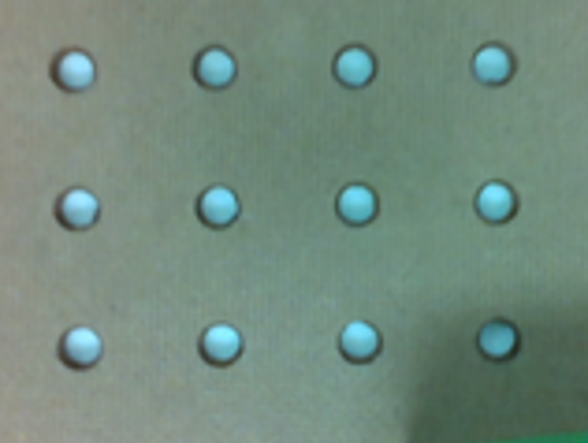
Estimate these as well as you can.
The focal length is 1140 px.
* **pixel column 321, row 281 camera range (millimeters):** 201
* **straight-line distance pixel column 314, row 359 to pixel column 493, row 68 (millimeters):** 60
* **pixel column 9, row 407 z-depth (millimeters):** 206
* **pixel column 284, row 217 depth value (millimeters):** 201
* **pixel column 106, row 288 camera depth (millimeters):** 204
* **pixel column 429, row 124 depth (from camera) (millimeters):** 198
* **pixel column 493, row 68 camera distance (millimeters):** 198
